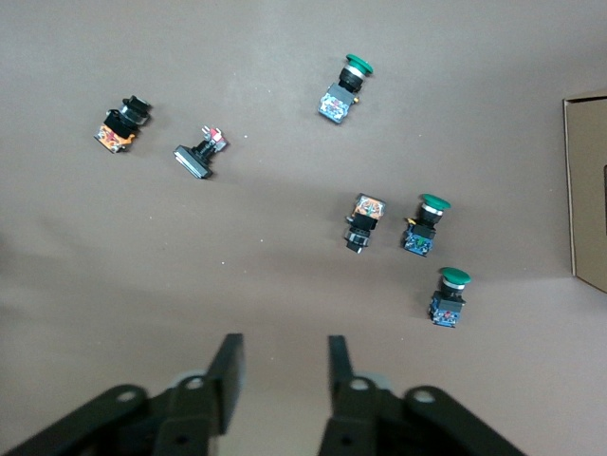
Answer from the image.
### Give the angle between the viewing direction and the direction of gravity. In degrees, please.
About 14°

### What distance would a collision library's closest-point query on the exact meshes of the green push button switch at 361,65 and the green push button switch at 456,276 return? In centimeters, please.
About 27.7 cm

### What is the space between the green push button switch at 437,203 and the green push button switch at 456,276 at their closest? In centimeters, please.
About 8.9 cm

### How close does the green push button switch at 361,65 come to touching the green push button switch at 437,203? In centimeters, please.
About 16.7 cm

